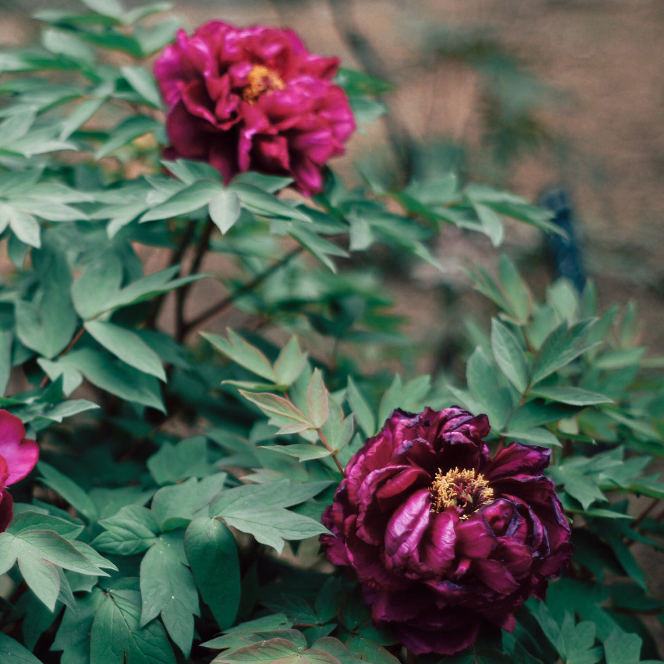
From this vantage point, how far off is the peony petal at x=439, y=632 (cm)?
57.9
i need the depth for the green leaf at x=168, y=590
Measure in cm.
59.7
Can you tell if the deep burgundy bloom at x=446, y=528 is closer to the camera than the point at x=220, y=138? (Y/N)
Y
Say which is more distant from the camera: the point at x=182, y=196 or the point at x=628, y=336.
point at x=628, y=336
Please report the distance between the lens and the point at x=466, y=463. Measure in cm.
60.5
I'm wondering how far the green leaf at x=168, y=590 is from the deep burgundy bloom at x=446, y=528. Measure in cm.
18.4
